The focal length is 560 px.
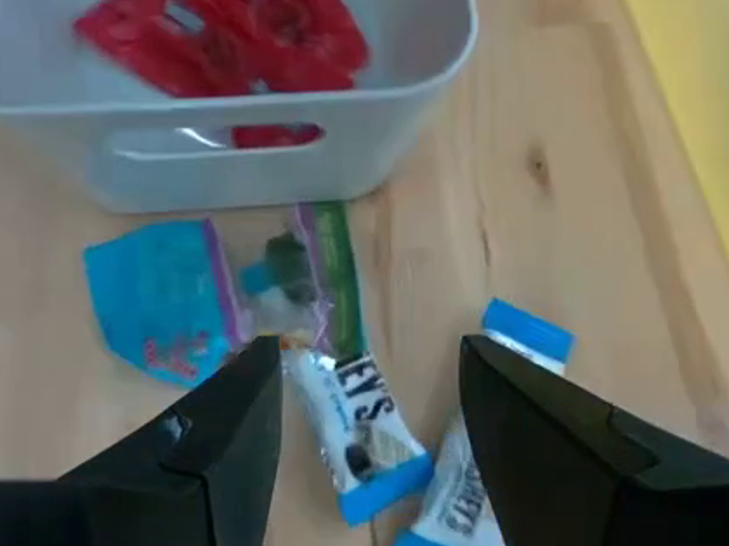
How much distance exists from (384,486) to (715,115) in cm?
20.4

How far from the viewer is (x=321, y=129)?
151 mm

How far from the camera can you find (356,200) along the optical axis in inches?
8.48

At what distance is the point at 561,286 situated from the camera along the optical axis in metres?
0.215

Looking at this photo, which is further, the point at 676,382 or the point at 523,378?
the point at 676,382

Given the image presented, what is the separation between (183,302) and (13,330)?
0.061 metres

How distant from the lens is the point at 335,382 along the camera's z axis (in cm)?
18.6

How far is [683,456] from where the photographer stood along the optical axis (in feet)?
0.217

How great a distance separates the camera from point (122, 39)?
8.33 inches

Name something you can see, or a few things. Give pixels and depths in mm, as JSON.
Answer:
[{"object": "grey bin", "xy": [353, 108], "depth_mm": 141}, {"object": "light-blue packet", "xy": [164, 300], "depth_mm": 186}]

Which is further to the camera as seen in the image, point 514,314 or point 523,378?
point 514,314

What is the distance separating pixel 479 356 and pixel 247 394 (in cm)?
4.3

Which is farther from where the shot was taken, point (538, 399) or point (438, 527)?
point (438, 527)

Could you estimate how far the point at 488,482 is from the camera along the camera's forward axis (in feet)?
0.325

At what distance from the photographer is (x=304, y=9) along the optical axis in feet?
0.739

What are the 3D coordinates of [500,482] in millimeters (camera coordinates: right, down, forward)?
(22, 34, 92)

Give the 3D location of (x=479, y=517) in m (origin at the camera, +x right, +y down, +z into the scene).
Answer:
(0.036, 0.076, 0.177)

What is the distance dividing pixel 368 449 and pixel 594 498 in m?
0.121
